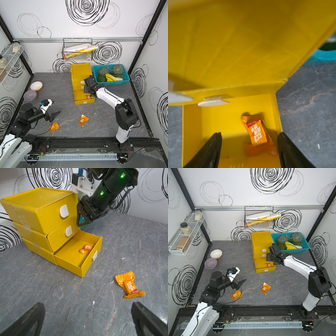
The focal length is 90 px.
Input: Depth estimate for the surface at 11,236, please.
Output: The surface at 11,236 sits about 21 inches away.
Input: Give the depth of the cookies located at 129,285 relative to the camera.
Output: Somewhere near 12 inches.
Input: Which is closer to where the photo was taken from, the yellow drawer located at 35,206 or the surface at 153,198?
Output: Closer: the yellow drawer located at 35,206
Input: Okay, the surface at 153,251 versus the surface at 156,199: which one's closer to the camera?
Output: I'd say the surface at 153,251.
